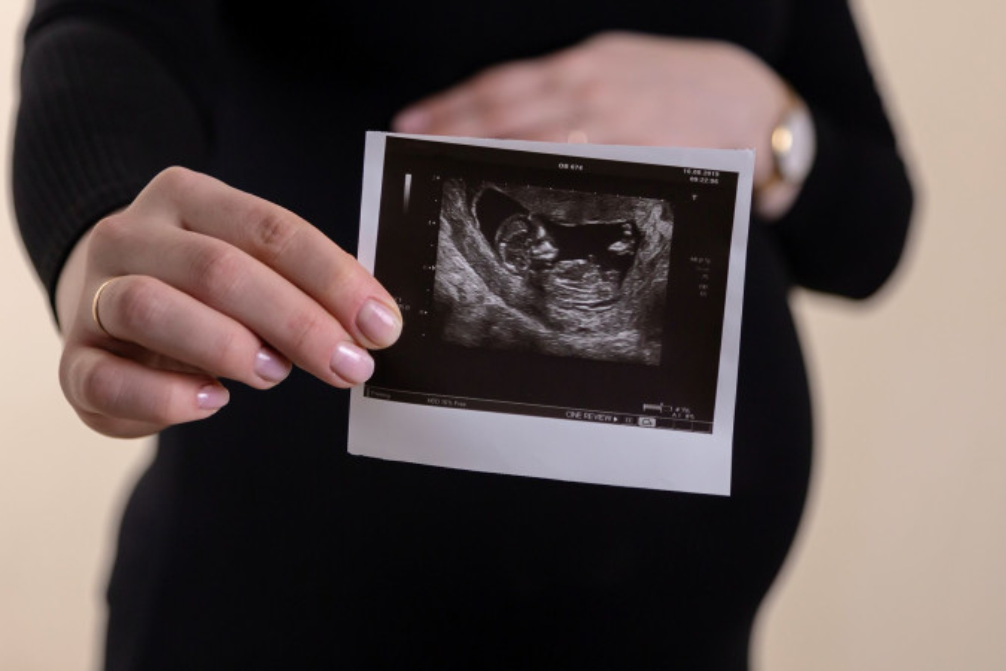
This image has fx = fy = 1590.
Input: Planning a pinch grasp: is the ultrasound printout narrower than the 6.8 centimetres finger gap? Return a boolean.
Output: false
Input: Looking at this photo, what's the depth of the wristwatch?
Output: 59.3 centimetres
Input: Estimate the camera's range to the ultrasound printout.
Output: 46.4 centimetres
